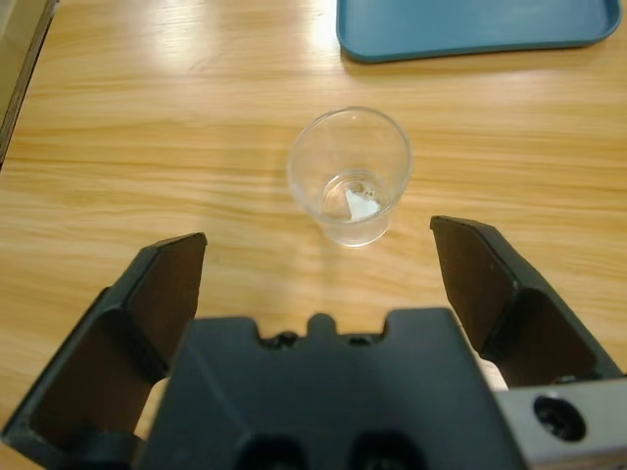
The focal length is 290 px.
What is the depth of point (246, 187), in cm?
27.2
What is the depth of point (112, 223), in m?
0.29
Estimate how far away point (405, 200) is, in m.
0.24
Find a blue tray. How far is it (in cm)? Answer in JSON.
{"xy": [377, 29], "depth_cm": 26.9}
